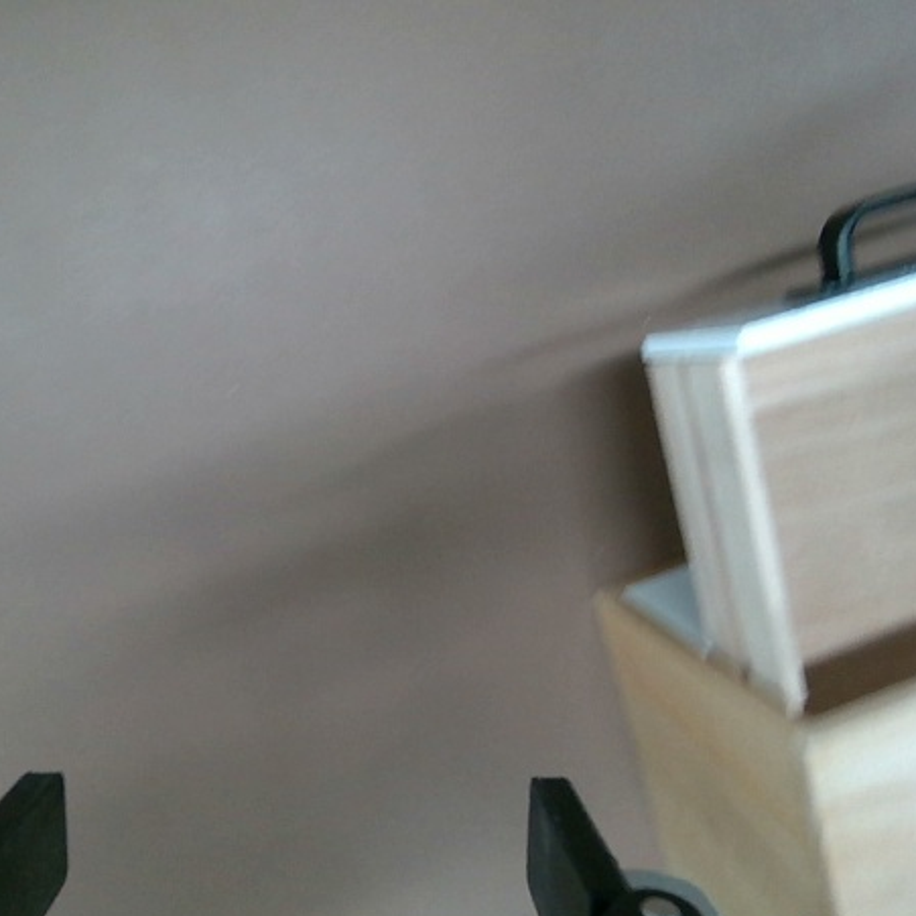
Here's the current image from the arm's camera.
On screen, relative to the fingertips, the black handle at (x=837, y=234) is higher.
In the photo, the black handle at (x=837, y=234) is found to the right of the gripper.
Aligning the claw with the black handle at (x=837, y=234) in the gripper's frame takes 0.275 meters to the right and 0.181 meters up.
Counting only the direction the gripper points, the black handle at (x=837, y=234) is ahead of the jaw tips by 0.278 meters.
